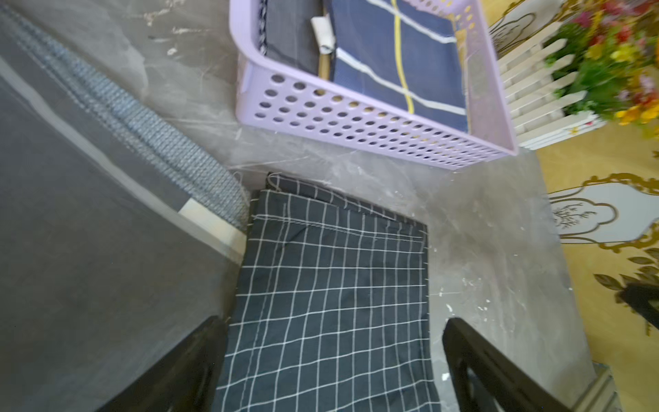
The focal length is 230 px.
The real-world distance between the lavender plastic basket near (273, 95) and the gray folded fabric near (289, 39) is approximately 95 millimetres.
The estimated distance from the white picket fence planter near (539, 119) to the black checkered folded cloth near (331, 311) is 582 millimetres.
